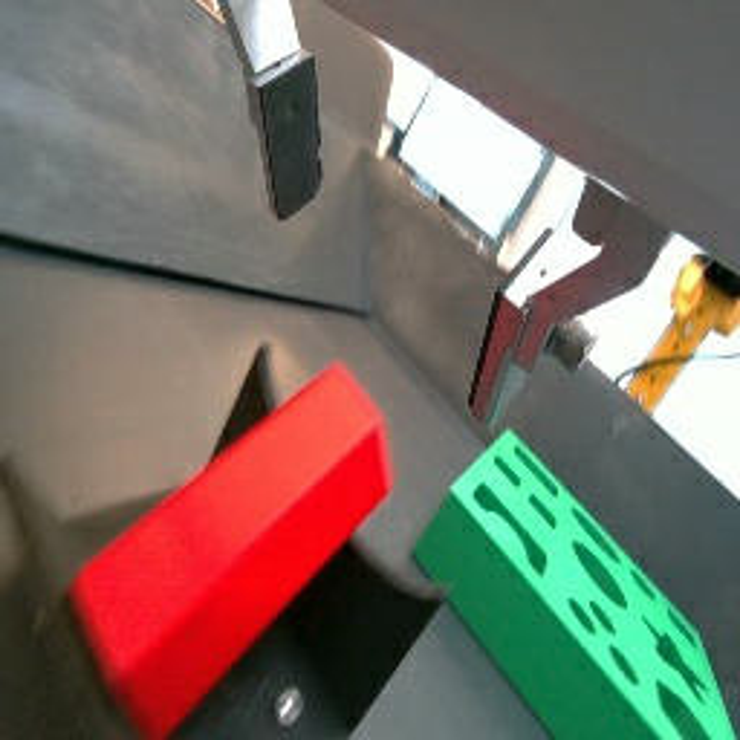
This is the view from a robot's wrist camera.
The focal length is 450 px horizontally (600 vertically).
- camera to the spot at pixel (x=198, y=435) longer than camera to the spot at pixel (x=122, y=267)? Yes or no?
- no
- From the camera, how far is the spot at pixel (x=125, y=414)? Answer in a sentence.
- The camera's distance to the spot at pixel (x=125, y=414) comes out to 245 millimeters.
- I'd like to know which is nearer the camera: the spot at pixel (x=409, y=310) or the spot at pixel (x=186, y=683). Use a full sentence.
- Of the two, the spot at pixel (x=409, y=310) and the spot at pixel (x=186, y=683), the one nearest the camera is the spot at pixel (x=186, y=683).
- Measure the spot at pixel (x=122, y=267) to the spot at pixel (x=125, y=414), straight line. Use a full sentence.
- Going straight from the spot at pixel (x=122, y=267) to the spot at pixel (x=125, y=414) covers 134 millimeters.
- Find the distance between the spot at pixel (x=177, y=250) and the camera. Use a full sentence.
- The scene depth at the spot at pixel (x=177, y=250) is 376 millimeters.
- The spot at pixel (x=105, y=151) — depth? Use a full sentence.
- The camera sees the spot at pixel (x=105, y=151) at a depth of 329 millimeters.
